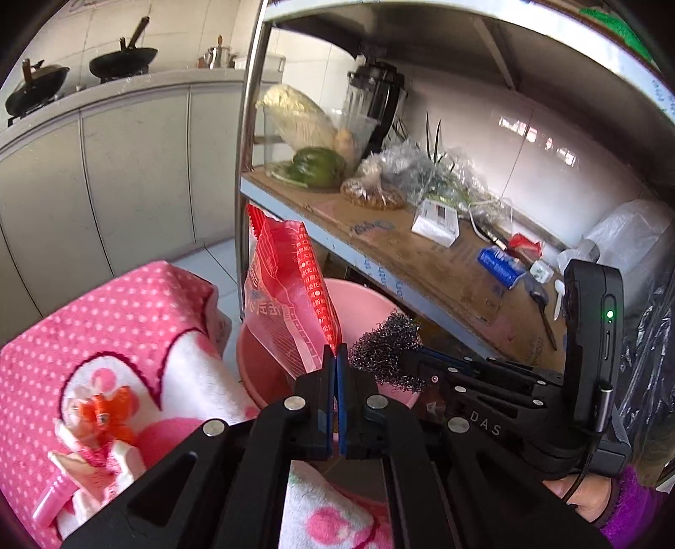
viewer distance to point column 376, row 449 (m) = 0.066
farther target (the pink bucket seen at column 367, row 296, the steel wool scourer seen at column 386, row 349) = pink bucket
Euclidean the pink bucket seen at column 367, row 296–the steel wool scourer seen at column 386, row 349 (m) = 0.191
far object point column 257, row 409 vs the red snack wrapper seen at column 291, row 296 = point column 257, row 409
